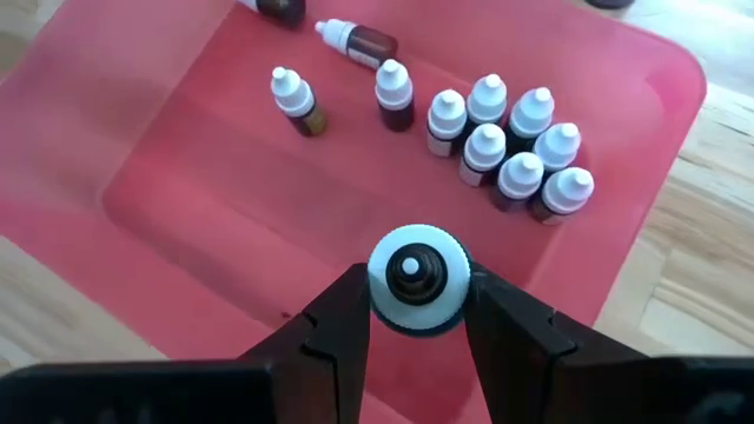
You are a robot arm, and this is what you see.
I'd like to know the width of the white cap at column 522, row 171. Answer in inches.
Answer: roughly 0.7 inches
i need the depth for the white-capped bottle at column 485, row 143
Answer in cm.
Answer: It's about 16.4 centimeters away.
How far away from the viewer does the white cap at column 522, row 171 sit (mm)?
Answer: It's 158 millimeters away.
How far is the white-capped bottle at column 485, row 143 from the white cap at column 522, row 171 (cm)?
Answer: Best guess: 2.0 centimeters.
